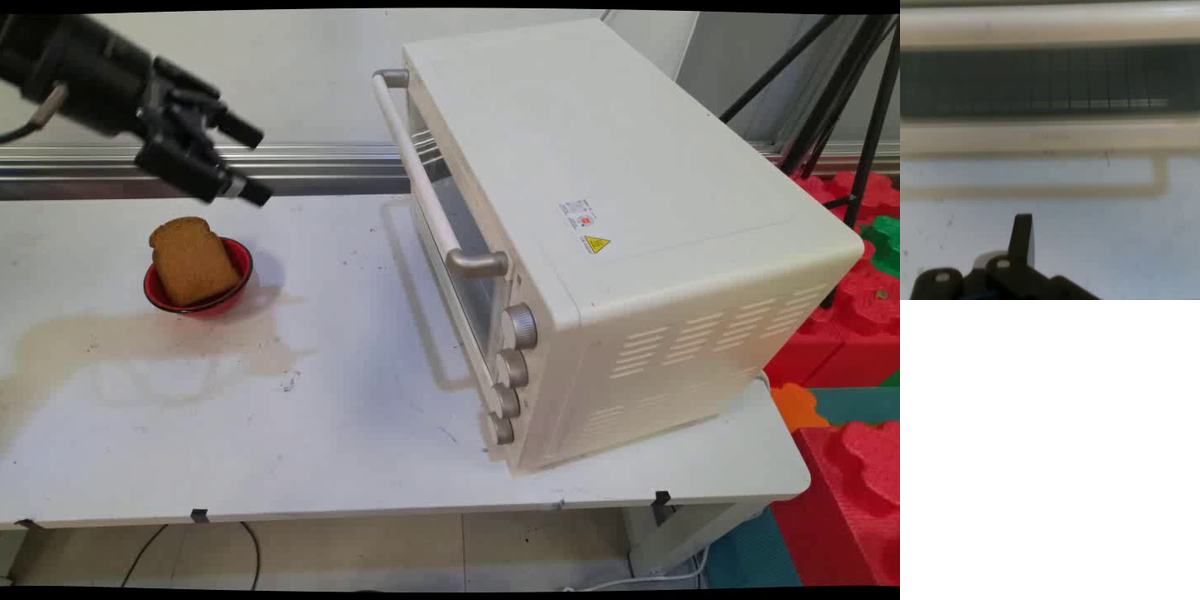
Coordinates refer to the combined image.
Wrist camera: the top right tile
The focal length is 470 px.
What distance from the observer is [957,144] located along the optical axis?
551mm

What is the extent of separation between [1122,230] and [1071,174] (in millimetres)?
90

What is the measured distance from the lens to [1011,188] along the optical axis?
1.827 ft

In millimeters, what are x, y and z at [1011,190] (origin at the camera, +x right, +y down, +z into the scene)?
(-46, 49, 555)

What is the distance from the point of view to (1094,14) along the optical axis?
0.290 m

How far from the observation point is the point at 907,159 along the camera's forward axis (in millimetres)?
586

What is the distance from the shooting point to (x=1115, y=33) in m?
0.299

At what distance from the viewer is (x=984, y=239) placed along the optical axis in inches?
20.76

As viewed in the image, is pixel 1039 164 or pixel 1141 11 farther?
pixel 1039 164

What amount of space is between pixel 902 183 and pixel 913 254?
9.2 cm

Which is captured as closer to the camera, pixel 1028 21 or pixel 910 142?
pixel 1028 21

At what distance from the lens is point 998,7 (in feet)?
0.965

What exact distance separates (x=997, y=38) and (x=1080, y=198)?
286mm

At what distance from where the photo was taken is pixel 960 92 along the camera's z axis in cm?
46.8

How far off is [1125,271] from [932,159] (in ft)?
0.878

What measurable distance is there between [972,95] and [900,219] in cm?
18.1

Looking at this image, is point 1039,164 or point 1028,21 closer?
point 1028,21

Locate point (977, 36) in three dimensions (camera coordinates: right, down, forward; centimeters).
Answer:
(-4.6, -7.2, 29.6)

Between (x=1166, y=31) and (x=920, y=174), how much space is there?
375 millimetres

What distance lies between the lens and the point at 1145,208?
1.752ft

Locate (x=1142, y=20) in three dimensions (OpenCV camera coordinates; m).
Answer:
(0.057, -0.081, 0.292)
